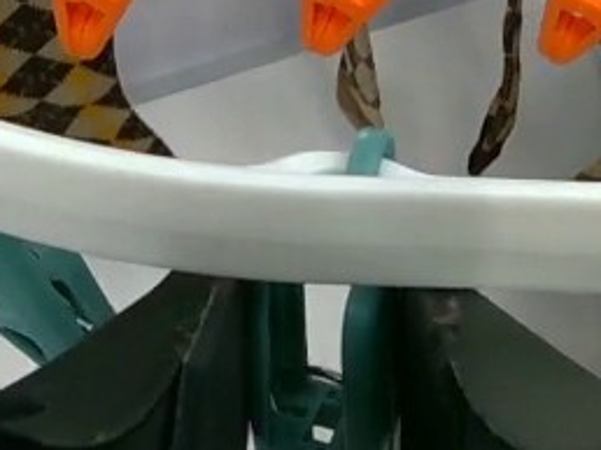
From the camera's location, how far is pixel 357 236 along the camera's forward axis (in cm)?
10.9

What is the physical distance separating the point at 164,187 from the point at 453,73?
2.250ft

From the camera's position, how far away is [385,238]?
0.109 m

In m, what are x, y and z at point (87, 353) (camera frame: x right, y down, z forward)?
(-0.021, 0.012, 0.092)

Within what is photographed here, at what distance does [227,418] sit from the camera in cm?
10.7

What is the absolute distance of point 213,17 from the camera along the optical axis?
733 millimetres

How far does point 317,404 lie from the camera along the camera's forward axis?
141mm

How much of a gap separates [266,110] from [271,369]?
617mm

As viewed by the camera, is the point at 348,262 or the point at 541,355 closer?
the point at 541,355

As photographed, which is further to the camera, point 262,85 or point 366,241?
point 262,85

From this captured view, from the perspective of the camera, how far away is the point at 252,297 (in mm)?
127

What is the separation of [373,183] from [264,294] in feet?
0.094

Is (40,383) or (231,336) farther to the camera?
(231,336)

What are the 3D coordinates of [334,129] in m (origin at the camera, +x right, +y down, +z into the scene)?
(0.028, -0.078, 0.733)

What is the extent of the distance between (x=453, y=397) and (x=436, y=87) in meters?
0.698

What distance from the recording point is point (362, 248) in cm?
10.9

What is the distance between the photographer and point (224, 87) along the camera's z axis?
757 millimetres
